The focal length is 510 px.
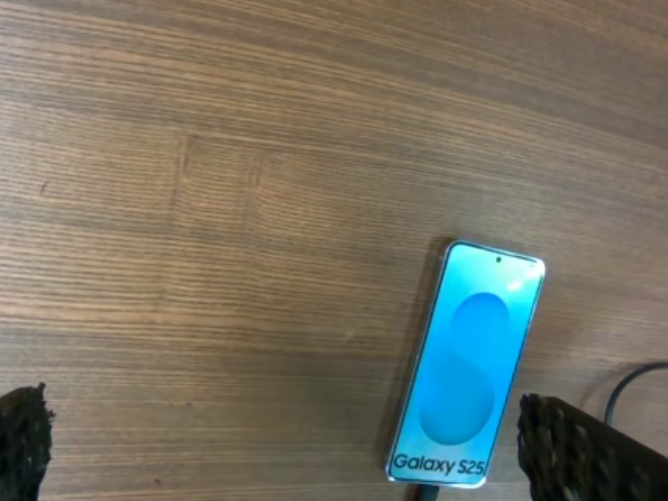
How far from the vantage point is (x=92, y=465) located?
24.6 cm

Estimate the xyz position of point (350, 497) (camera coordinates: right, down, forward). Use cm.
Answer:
(0.9, 14.6, 30.3)

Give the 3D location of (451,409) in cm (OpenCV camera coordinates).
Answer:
(6.9, 9.5, 30.9)

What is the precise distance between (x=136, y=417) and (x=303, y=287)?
10.8 cm

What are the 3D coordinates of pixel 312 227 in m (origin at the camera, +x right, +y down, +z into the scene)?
(-0.012, -0.012, 0.269)

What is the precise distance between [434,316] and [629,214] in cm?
15.8

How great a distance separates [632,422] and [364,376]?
8.56 inches

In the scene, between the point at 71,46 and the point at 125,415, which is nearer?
the point at 71,46

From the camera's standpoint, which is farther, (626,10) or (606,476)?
(626,10)

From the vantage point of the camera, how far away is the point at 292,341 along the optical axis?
27.5cm

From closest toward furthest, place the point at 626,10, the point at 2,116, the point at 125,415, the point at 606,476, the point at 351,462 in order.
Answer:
the point at 606,476 < the point at 2,116 < the point at 125,415 < the point at 351,462 < the point at 626,10

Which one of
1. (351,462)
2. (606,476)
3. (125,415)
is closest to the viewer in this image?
(606,476)

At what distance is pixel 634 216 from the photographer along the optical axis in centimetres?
34.8

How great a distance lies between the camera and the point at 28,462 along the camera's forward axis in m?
0.086

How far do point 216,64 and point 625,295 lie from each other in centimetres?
30.2

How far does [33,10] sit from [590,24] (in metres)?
0.306

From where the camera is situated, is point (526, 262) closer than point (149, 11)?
No

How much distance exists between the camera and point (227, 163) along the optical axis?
24.8 centimetres

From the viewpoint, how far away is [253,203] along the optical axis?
10.07 inches

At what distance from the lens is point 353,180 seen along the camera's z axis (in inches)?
10.76

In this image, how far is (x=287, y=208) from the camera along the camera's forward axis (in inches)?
10.34

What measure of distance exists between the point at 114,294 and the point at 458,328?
190mm

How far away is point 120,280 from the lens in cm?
23.8
